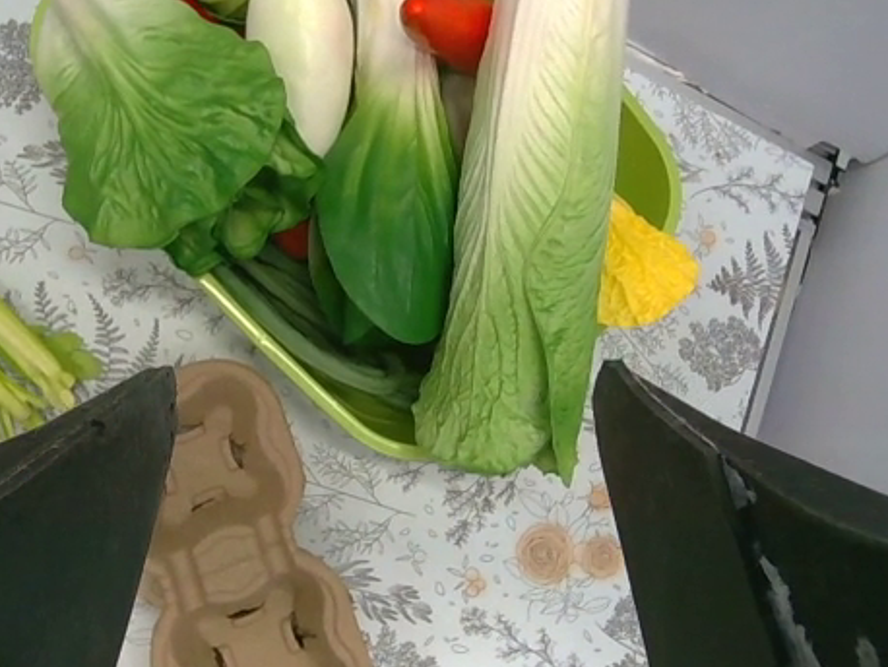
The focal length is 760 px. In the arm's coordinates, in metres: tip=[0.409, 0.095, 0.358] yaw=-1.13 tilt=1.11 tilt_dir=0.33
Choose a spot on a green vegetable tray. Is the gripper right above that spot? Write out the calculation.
Green vegetable tray: at (644, 173)
Spot straight below the gripper: (281, 434)
Error right in the image ≈ 0.227 m
Error up in the image ≈ 0.168 m
Image right, in the arm's axes = (cos(yaw), sin(yaw)) = (cos(-1.13), sin(-1.13)) = (0.427, -0.904)
Image up, in the arm's axes = (-sin(yaw), cos(yaw)) = (0.904, 0.427)
Move = error right · image right + error up · image up = 0.227 · (0.427, -0.904) + 0.168 · (0.904, 0.427) = (0.249, -0.133) m
Goal = tip + move = (0.409, 0.095) + (0.249, -0.133) = (0.658, -0.038) m
Length of the move = √(0.249² + (-0.133)²) = 0.282 m
Lined up (within 0.02 m)? 0.282 ≥ 0.02, so no
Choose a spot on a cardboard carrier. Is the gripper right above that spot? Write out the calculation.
Cardboard carrier: at (237, 590)
Spot straight below the gripper: (281, 434)
Error right in the image ≈ -0.020 m
Error up in the image ≈ -0.080 m
Image right, in the arm's axes = (cos(yaw), sin(yaw)) = (cos(-1.13), sin(-1.13)) = (0.427, -0.904)
Image up, in the arm's axes = (-sin(yaw), cos(yaw)) = (0.904, 0.427)
Move = error right · image right + error up · image up = -0.020 · (0.427, -0.904) + (-0.080) · (0.904, 0.427) = (-0.081, -0.016) m
Goal = tip + move = (0.409, 0.095) + (-0.081, -0.016) = (0.328, 0.079) m
Length of the move = √((-0.081)² + (-0.016)²) = 0.083 m
Lined up (within 0.02 m)? 0.083 ≥ 0.02, so no
